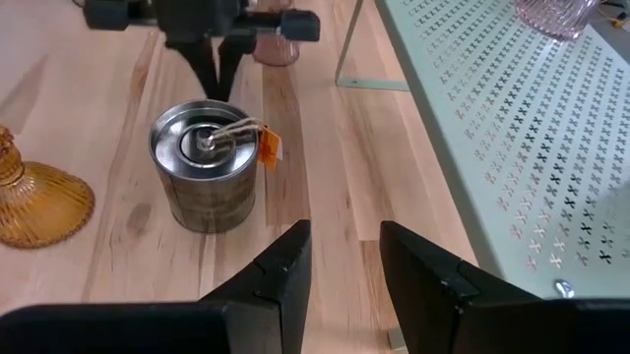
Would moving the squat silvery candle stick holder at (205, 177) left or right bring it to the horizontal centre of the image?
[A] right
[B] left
A
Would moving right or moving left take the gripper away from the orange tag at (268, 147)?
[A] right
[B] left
A
